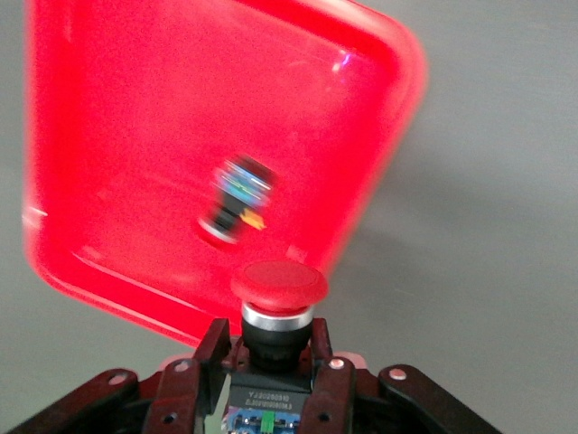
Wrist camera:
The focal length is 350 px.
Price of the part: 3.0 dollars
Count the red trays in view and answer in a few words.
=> One red tray
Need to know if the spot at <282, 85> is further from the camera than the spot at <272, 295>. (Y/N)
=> Y
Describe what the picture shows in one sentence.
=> A black robot gripper holds a push-button switch with a red cap near a red plastic tray, which has a similar small part lying in it, on a grey surface.
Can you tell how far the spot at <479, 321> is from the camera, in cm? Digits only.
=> 32.7
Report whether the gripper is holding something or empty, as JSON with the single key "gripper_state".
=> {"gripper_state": "holding something"}
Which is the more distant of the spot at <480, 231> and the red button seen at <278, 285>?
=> spot at <480, 231>
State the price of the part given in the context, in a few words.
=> 3.0 dollars
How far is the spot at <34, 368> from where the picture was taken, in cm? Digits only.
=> 46.9
